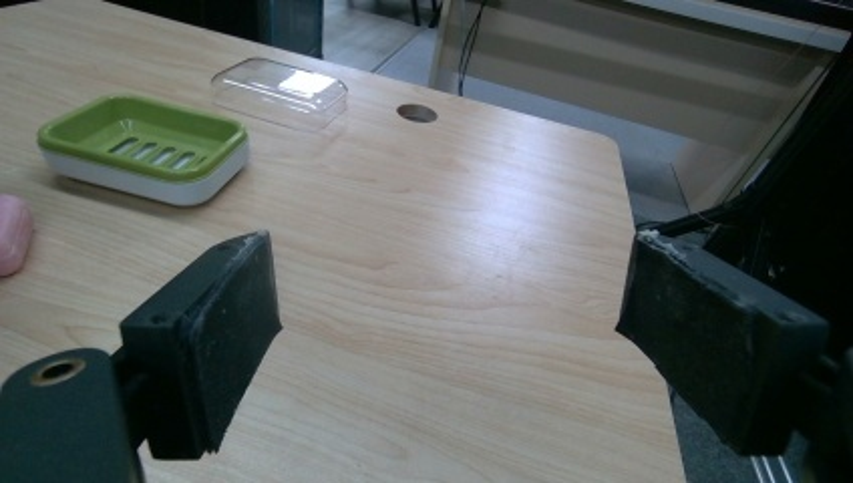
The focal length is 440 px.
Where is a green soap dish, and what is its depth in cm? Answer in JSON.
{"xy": [149, 147], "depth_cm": 36.5}
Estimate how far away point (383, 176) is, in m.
0.406
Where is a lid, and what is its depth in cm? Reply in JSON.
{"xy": [292, 95], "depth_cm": 44.1}
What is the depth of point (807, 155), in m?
1.011
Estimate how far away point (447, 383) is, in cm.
25.1
